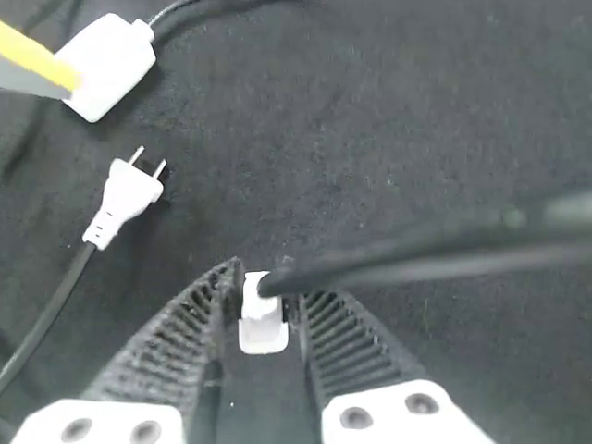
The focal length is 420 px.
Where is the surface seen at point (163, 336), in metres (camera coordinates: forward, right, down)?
(0.095, -0.029, 0.027)

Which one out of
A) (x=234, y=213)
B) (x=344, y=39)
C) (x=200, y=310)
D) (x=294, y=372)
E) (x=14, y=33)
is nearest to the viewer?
(x=200, y=310)

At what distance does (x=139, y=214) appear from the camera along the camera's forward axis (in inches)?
7.63

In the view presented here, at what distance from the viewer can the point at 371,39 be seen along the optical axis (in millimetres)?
225

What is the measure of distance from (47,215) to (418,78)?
19.3 centimetres

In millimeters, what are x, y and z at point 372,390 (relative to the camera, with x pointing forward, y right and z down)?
(80, 15, 33)

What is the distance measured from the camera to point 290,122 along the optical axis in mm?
209

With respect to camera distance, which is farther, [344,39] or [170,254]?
[344,39]

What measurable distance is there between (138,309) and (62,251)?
44 mm

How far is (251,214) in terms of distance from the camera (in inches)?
7.65

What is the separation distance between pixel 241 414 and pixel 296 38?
0.184 meters

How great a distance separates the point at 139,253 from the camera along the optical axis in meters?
0.188

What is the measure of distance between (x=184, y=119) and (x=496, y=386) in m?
0.184

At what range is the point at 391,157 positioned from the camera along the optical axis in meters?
0.204

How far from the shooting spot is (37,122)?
207 millimetres

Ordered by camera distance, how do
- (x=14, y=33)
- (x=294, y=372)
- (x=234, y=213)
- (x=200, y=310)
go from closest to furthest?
(x=200, y=310), (x=14, y=33), (x=294, y=372), (x=234, y=213)

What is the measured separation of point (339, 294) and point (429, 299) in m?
0.088

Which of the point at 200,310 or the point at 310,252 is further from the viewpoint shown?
the point at 310,252

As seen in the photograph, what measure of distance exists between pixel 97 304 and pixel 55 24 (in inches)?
6.06

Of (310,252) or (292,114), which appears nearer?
(310,252)

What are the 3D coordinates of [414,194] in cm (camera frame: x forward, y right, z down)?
(19.8, 5.9, -1.0)

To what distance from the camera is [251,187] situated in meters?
0.198

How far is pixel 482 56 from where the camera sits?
0.222 m
